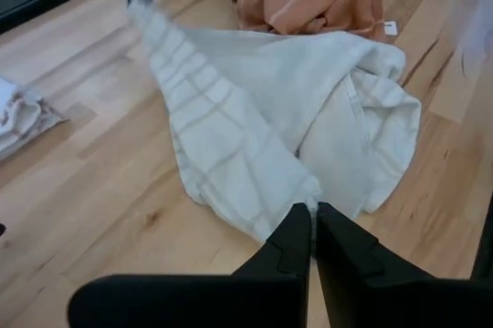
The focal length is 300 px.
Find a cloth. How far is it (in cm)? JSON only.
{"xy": [285, 17], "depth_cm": 41.1}
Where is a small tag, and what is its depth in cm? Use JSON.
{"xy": [390, 27], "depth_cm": 48.6}
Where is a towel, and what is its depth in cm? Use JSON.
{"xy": [19, 115], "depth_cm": 34.8}
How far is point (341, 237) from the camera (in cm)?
7.5
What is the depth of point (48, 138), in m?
0.357
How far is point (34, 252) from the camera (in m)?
0.277
